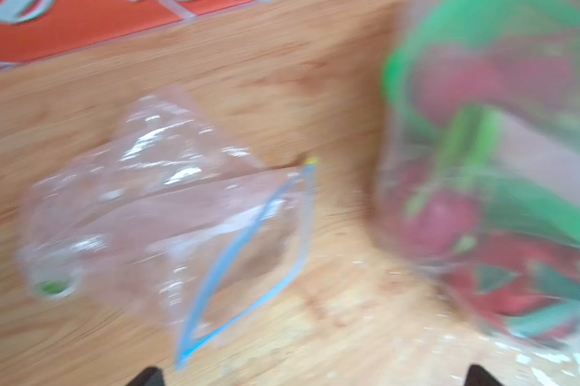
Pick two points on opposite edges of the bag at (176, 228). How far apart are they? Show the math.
True size: about 29.8 cm
Opposite edges: (60, 171), (288, 284)
Size in the image = sqrt((288 - 60)^2 + (284 - 171)^2) = 254 px
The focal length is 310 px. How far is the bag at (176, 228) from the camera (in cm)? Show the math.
Depth = focal length * true size / size in the image = 310 * 29.8 / 254 = 36.4 cm
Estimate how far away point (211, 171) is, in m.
0.372
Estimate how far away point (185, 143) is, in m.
0.385
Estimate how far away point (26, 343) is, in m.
0.298
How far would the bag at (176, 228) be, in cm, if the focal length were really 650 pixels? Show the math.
Depth = focal length * true size / size in the image = 650 * 29.8 / 254 = 76.3 cm
